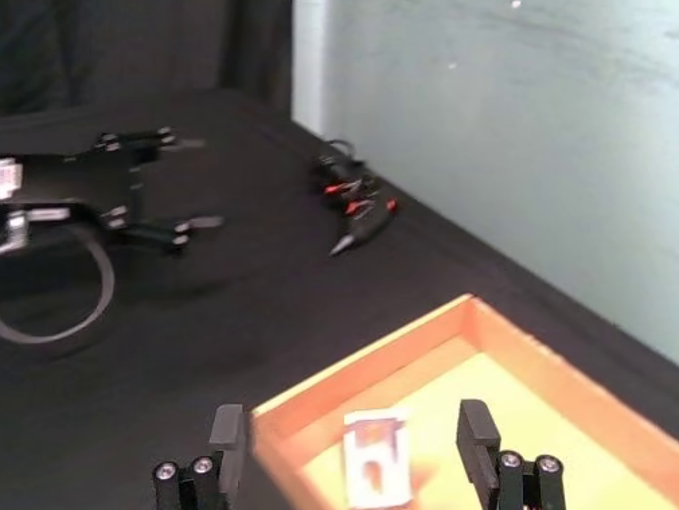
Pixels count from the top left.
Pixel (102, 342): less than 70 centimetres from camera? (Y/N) Y
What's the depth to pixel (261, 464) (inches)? 12.8 inches from the camera.
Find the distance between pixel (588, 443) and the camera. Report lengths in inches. I'd say 14.8 inches.
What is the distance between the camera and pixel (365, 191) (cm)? Close to 55.1 centimetres.
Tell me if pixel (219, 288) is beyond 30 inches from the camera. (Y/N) N
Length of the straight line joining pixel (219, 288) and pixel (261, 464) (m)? Roughly 0.171 metres in a straight line.
